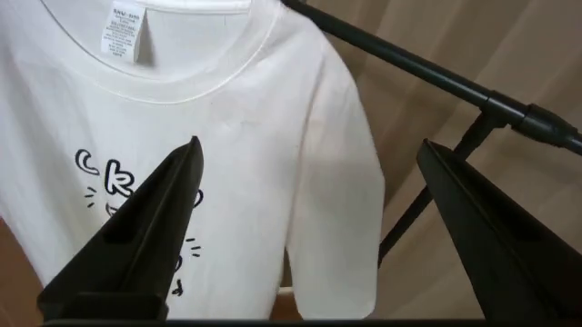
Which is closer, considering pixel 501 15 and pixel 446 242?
pixel 501 15

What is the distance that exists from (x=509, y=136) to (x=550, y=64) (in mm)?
147

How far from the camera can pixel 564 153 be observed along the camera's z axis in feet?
1.74

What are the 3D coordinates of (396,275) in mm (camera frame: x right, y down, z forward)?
(350, 369, 965)

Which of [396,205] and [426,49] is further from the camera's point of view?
[396,205]

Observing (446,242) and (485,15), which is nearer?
(485,15)

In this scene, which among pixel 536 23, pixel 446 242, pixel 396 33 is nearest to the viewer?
pixel 536 23

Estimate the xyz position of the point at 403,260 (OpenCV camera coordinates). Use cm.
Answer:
(35.6, 30.3, 91.9)

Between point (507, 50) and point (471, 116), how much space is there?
5.29 inches

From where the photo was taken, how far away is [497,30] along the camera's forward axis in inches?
19.70

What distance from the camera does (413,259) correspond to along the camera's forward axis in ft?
2.91

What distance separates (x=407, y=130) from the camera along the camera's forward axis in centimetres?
70.1

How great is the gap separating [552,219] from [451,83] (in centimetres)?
46.0

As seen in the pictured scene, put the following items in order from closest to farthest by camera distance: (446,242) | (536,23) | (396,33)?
(536,23), (396,33), (446,242)

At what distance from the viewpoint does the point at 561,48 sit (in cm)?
45.9

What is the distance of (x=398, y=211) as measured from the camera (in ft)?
2.63

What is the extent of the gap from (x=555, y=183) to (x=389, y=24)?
45.0cm

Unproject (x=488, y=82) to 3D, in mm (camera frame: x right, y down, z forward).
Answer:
(370, -153, 540)

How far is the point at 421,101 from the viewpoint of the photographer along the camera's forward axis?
0.65 m

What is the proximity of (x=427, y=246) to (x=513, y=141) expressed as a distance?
38.4 cm

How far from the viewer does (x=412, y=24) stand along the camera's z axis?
1.915 ft

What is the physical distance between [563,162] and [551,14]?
0.27 m

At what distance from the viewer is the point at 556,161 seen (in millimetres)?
543
